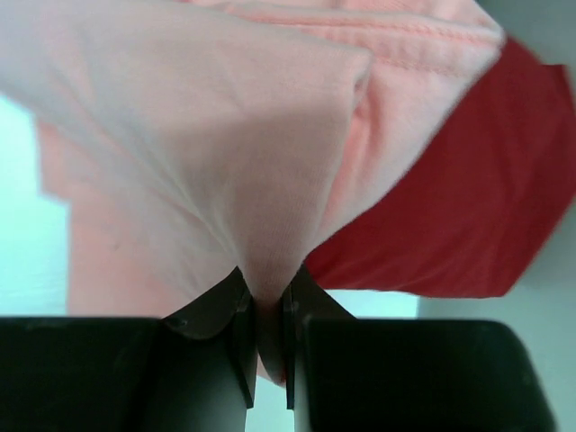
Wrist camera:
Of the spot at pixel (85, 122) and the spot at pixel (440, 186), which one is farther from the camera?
spot at pixel (440, 186)
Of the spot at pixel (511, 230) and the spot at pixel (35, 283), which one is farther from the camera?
spot at pixel (511, 230)
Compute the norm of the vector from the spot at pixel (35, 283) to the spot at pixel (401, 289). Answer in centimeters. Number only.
28.3
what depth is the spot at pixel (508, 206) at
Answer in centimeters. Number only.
29.4
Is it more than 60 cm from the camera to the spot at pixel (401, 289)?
No
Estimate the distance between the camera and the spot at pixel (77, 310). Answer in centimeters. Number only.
26.9
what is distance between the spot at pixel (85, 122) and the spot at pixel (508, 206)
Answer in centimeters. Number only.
31.7
